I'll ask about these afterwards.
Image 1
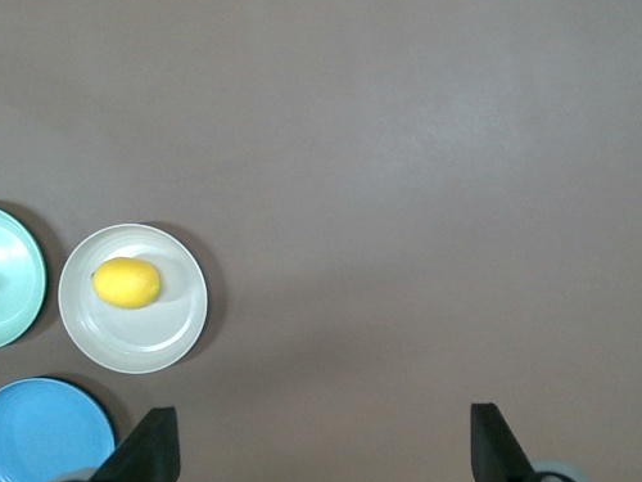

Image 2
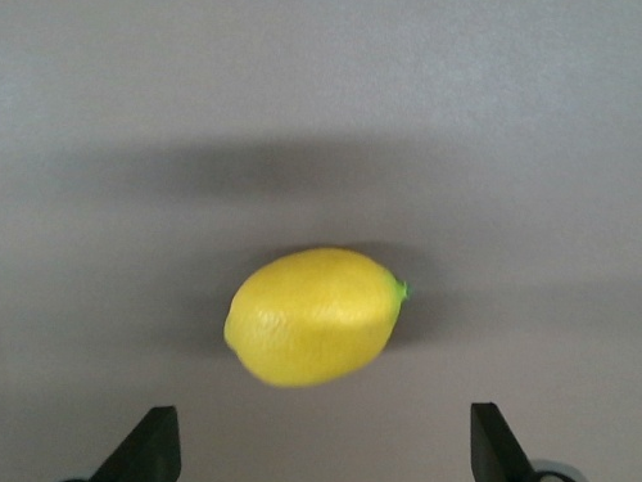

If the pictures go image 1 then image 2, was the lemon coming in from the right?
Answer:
No
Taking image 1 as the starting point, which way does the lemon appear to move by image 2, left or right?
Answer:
Right
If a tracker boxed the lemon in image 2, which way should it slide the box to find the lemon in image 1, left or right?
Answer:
Left
